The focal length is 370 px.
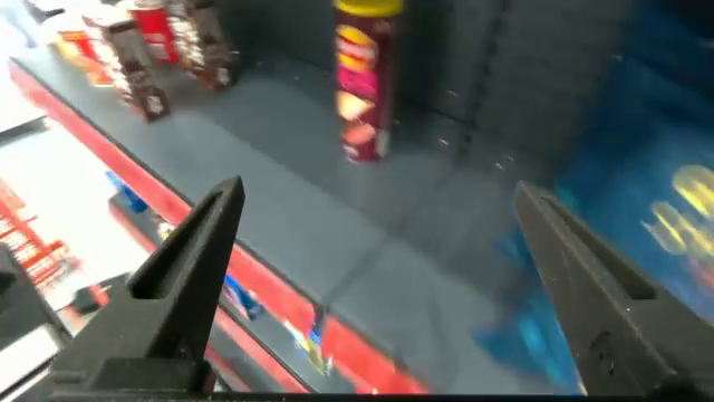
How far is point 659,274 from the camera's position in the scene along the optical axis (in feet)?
0.702

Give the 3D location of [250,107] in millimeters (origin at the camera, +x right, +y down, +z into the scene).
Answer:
(-163, -146, 586)

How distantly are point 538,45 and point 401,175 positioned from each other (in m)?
0.212

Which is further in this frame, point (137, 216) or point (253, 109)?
point (137, 216)

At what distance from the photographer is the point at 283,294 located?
378mm

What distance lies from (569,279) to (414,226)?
13.20 inches

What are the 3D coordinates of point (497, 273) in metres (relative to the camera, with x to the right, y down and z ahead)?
(0.152, 0.078, 0.381)

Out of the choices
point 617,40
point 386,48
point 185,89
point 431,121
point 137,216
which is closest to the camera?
point 617,40

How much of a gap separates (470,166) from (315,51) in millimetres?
295

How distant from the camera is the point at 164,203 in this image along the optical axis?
476mm

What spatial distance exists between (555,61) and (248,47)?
52.8 centimetres

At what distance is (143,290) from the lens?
81 millimetres

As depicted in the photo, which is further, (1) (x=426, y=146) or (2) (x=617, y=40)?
(1) (x=426, y=146)

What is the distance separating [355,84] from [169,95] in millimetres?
375

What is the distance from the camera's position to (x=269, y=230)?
0.423 metres

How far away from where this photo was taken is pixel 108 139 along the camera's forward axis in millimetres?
547

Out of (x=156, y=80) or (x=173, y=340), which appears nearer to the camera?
(x=173, y=340)

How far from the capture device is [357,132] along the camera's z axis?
46.7 centimetres

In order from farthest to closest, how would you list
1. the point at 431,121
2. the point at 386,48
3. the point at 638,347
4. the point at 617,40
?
the point at 431,121 → the point at 386,48 → the point at 617,40 → the point at 638,347

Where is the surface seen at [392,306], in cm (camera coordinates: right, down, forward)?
(3.9, 10.6, 35.8)

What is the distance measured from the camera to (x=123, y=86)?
546mm

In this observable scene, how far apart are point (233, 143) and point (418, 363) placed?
0.381m

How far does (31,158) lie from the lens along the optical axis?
1776 mm
